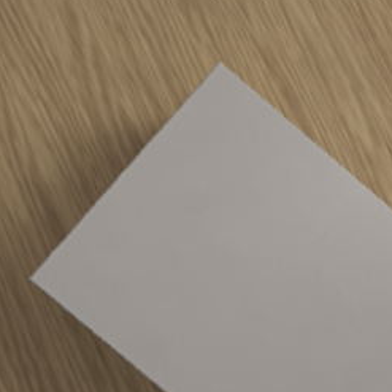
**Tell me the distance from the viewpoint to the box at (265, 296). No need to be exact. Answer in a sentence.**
From where the picture was taken, the box at (265, 296) is about 20 centimetres away.

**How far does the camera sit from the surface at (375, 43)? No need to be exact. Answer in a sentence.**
From where the picture was taken, the surface at (375, 43) is about 34 centimetres away.

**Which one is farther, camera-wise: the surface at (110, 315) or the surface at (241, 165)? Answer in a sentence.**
In this photo, of the surface at (110, 315) and the surface at (241, 165), the more distant one is the surface at (241, 165).

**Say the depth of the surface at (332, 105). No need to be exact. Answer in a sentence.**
The range from the camera to the surface at (332, 105) is 32 centimetres.

